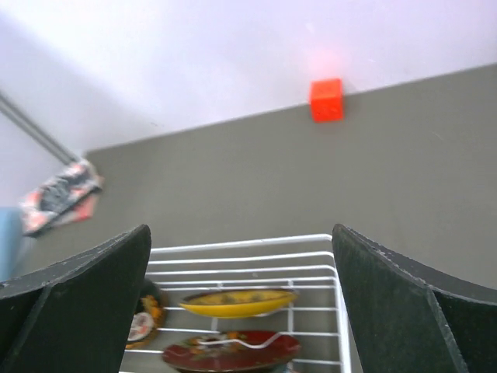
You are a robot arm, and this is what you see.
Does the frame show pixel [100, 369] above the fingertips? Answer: No.
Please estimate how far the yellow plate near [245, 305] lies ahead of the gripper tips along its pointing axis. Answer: Roughly 3 centimetres.
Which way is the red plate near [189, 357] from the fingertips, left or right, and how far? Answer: Probably 6 centimetres left.
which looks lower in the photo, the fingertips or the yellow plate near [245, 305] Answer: In the photo, the yellow plate near [245, 305] appears lower than the fingertips.
